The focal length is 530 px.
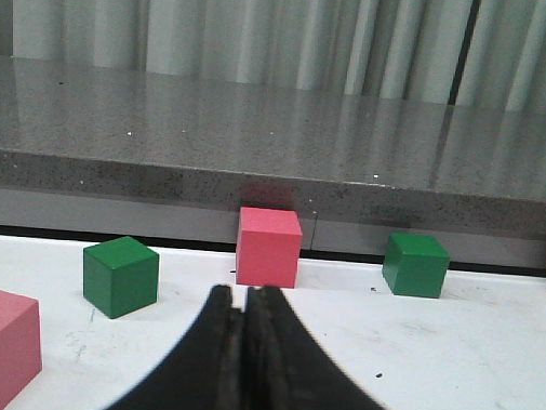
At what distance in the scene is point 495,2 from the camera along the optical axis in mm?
1129

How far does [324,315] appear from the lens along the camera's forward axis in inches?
19.61

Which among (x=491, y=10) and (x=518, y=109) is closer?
(x=491, y=10)

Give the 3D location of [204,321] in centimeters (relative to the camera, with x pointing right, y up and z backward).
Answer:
(-1.3, -2.3, -10.3)

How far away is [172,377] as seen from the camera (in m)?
0.08

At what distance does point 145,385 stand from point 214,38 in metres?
1.13

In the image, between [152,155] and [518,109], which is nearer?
[152,155]

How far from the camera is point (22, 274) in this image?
49.7 centimetres

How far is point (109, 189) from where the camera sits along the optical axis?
561 mm

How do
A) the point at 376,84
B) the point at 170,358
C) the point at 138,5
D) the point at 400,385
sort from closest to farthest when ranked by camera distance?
the point at 170,358, the point at 400,385, the point at 138,5, the point at 376,84

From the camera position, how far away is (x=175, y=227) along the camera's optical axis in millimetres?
587

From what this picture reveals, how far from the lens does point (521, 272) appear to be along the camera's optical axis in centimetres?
63.3

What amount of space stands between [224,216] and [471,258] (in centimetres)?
28.8

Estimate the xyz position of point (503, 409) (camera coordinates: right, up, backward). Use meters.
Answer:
(0.173, -0.154, -0.410)

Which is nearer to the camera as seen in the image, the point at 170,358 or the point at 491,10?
the point at 170,358

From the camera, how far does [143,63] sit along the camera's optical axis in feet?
3.83

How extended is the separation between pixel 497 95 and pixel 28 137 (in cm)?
101.9

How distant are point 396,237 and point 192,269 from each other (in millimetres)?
217

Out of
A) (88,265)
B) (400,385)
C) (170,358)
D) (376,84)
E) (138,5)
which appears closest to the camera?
(170,358)

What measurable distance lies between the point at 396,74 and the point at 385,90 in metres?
0.04

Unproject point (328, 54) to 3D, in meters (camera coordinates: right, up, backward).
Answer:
(0.120, 0.327, -1.163)

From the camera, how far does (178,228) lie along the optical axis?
23.10 inches

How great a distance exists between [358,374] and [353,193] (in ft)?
0.69
